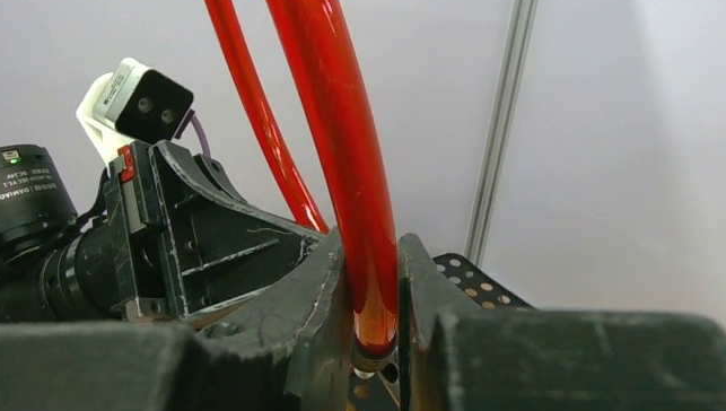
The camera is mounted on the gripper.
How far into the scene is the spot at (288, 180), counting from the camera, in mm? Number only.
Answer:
238
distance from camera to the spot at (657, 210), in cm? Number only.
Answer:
70.8
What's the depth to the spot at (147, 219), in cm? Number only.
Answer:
24.4
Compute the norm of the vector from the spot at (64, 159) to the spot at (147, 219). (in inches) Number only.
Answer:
18.0
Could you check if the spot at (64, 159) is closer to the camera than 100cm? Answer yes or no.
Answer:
Yes.
